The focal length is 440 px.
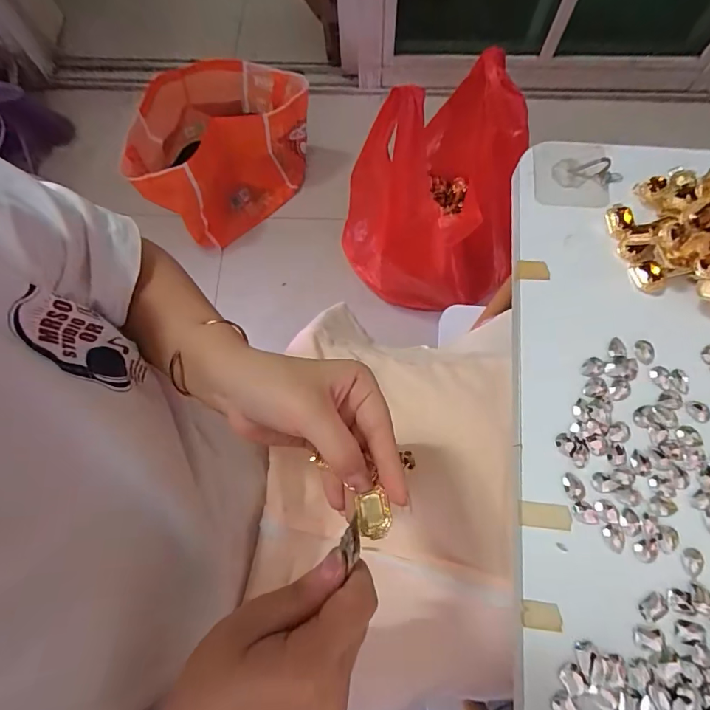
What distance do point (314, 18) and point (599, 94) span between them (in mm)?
685

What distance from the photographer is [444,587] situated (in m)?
0.337

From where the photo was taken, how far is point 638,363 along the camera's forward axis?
31.1 cm

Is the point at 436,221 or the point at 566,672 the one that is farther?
the point at 436,221

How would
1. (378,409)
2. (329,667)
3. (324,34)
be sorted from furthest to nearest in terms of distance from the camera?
(324,34)
(378,409)
(329,667)

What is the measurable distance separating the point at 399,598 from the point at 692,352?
285 millimetres

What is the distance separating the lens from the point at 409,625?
1.110ft

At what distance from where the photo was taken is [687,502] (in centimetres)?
28.5

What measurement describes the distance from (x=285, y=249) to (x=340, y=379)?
73.8cm

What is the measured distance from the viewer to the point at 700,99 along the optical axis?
0.988 meters

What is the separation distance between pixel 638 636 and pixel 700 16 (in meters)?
1.134

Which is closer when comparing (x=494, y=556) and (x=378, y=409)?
(x=378, y=409)

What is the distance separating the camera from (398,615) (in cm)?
34.0

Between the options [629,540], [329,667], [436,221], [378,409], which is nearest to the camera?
[329,667]

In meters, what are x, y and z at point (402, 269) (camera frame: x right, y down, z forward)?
(0.082, -0.148, 0.753)

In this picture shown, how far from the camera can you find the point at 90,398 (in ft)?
0.852

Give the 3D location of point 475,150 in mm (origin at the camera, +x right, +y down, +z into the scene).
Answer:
(184, -313, 669)

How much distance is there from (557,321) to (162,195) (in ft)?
2.374

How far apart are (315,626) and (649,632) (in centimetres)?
21.1

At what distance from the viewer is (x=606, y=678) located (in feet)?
0.851

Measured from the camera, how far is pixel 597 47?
930mm

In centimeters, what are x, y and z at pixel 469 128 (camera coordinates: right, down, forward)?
(17.0, -33.6, 64.9)

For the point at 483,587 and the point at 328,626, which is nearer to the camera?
the point at 328,626
